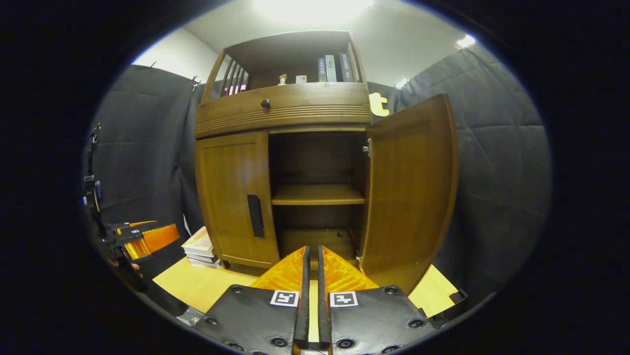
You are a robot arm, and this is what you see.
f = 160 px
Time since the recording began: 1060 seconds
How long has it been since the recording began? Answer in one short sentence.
It has been 1060 seconds since the recording began.
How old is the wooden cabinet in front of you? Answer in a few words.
Can't tell from the photo.
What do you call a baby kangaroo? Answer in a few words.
A joey.
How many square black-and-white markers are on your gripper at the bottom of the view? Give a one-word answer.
Two
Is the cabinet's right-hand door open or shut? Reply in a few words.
It's open.
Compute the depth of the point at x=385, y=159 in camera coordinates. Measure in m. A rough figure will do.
0.33 meters
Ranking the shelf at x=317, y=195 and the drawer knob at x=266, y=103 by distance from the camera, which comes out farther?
The shelf
